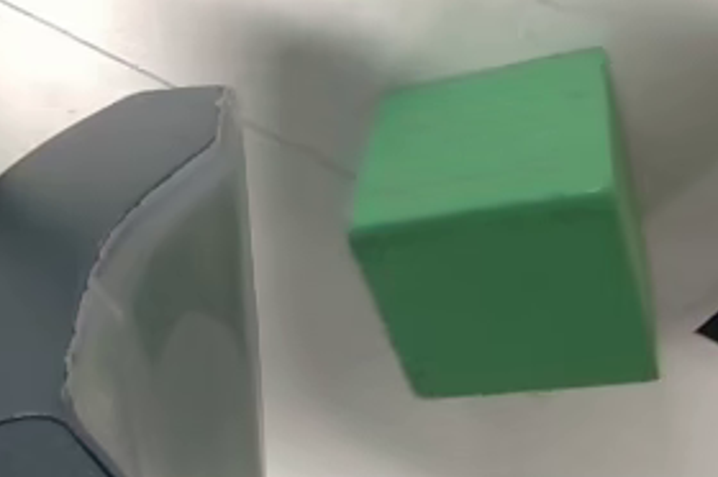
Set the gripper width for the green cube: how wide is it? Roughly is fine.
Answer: 4 cm or so.
